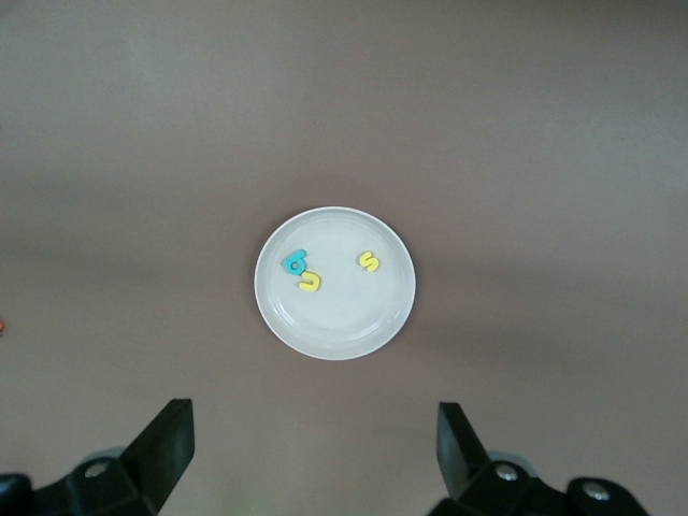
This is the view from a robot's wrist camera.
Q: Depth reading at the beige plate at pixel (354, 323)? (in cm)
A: ~54.6 centimeters
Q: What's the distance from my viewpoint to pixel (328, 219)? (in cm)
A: ~50.9 centimeters
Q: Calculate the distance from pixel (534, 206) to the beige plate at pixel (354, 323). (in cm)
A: ~26.9 centimeters
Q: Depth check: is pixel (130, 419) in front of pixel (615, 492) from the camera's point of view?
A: No
